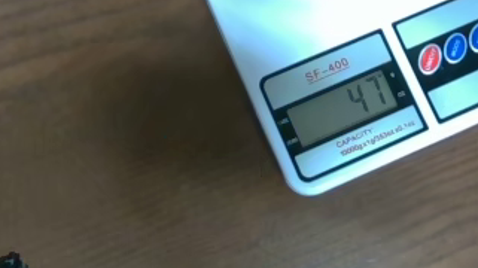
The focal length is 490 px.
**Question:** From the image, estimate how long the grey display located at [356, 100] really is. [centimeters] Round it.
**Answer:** About 5 cm

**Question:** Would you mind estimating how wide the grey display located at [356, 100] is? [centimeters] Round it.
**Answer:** About 2 cm

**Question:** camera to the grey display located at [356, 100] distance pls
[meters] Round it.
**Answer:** About 0.24 m

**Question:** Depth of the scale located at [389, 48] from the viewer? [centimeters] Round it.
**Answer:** About 24 cm

